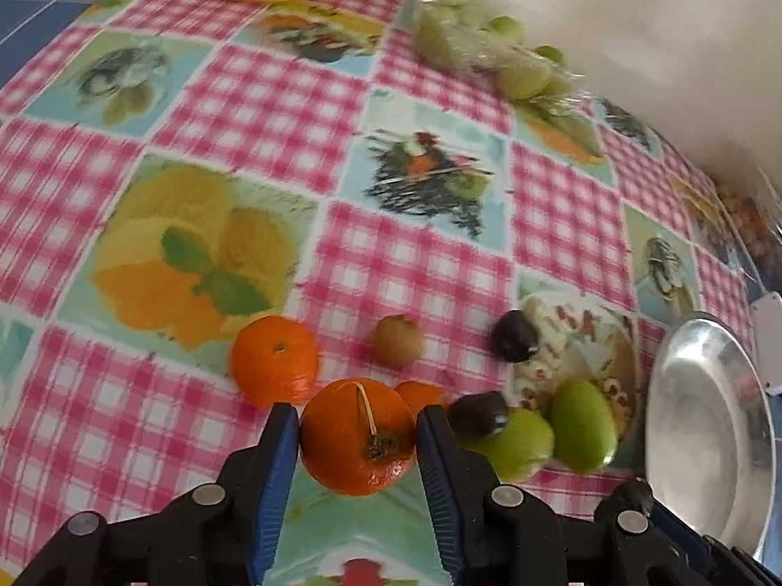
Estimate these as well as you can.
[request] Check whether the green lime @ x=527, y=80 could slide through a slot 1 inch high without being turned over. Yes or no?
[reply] no
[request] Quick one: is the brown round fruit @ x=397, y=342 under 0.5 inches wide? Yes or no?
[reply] no
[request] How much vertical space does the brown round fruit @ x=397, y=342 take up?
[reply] 0.8 inches
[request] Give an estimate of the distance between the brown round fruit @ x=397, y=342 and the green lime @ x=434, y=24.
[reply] 10.7 inches
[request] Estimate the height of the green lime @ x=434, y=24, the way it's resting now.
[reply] 2.2 inches
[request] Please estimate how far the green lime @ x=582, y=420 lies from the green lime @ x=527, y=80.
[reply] 11.5 inches
